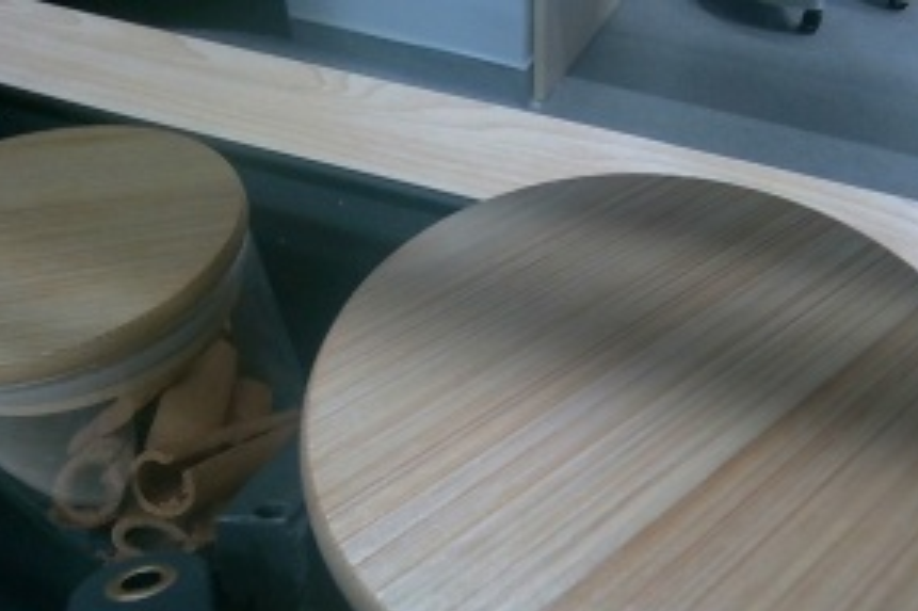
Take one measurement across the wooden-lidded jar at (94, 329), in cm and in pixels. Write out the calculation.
Actual size ≈ 7.1 cm
Opposite edges: (94, 129), (94, 526)
Size in pixels = 526 − 129 = 397 px
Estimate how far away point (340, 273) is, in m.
0.224
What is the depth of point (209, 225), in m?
0.111
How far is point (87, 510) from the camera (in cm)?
11.9
